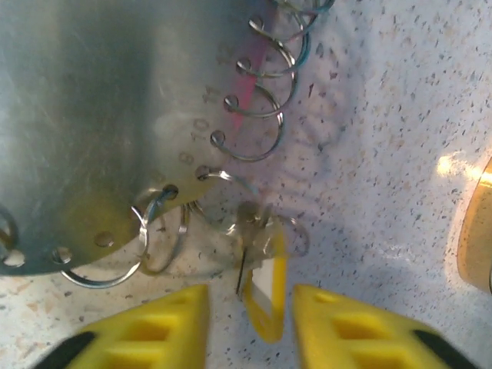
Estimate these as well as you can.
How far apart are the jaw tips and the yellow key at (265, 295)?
about 0.7 centimetres
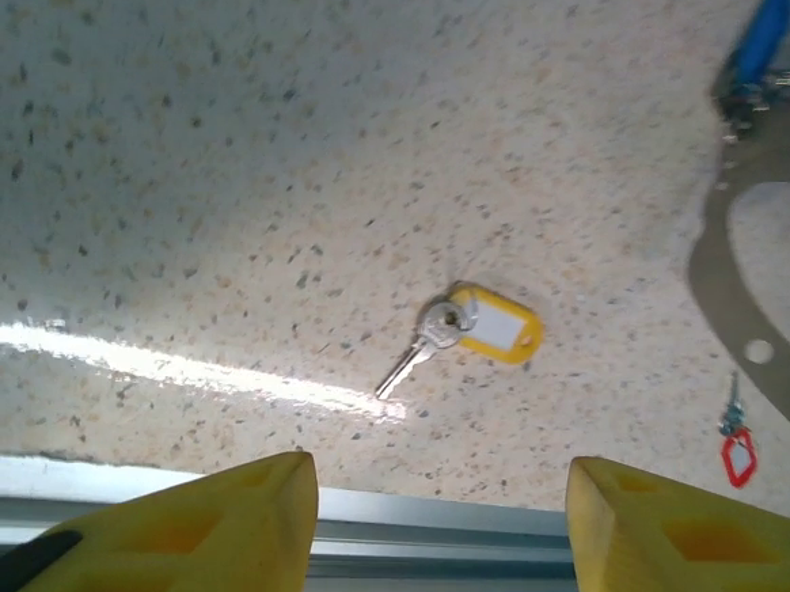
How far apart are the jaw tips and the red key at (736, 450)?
about 28.4 centimetres
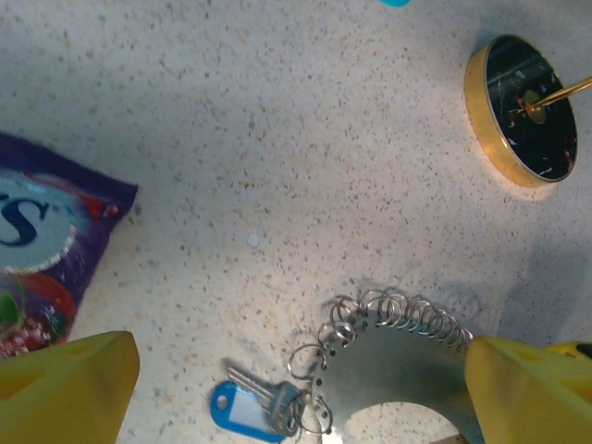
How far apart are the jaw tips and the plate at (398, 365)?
about 17.4 centimetres
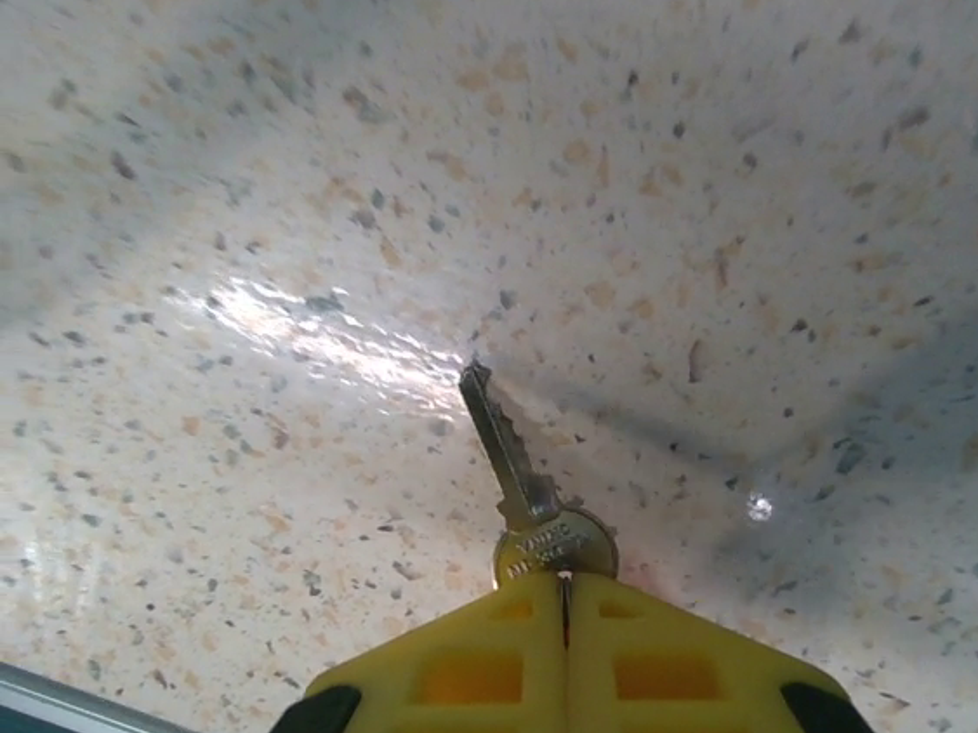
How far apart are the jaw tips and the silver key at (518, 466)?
about 2.2 centimetres
